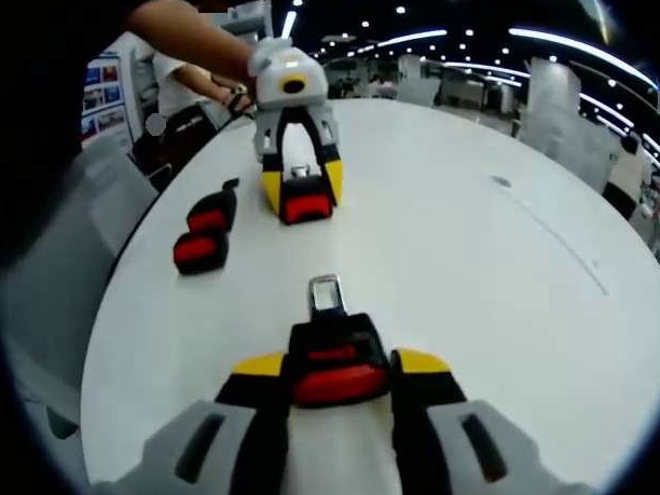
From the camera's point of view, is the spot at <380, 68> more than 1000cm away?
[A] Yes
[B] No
[B] No
